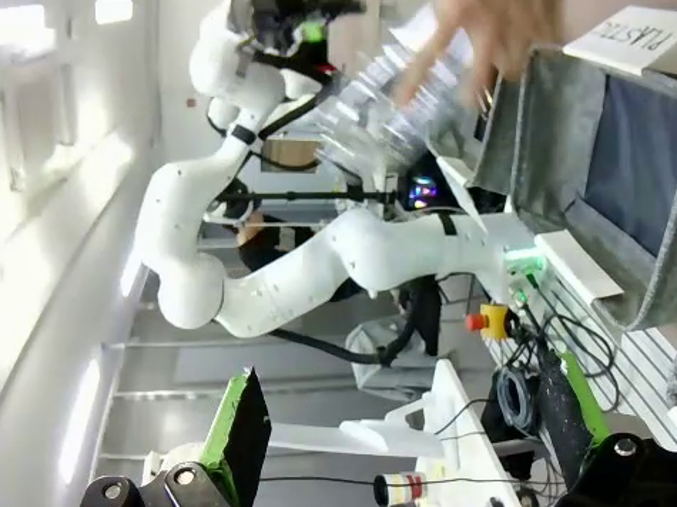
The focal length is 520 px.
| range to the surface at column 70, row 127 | 3.368 metres. |
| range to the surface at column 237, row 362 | 4.201 metres. |
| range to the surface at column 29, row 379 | 2.543 metres. |
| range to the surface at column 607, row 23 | 0.401 metres. |
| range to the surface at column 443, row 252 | 0.886 metres. |
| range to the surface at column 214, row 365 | 4.147 metres. |
